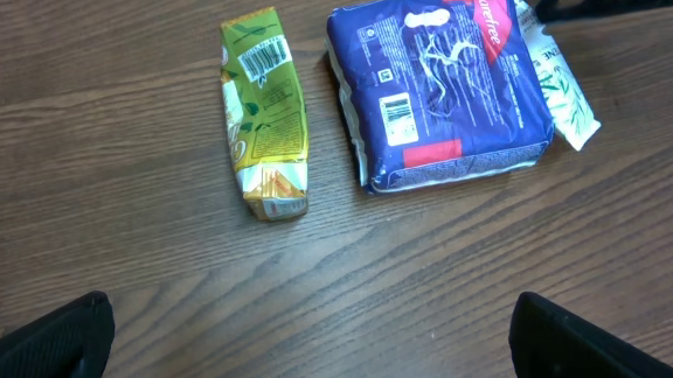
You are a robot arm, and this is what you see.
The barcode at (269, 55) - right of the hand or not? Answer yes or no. No
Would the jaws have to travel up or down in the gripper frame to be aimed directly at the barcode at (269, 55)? Up
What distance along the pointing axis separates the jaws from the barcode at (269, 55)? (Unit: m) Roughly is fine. About 0.18 m
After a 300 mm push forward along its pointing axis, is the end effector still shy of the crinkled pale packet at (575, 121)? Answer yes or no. No
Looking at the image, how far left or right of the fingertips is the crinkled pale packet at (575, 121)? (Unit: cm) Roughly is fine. Right by 19 cm
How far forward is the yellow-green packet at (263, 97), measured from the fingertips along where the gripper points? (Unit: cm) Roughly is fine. About 18 cm
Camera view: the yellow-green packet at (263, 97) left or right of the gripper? Left
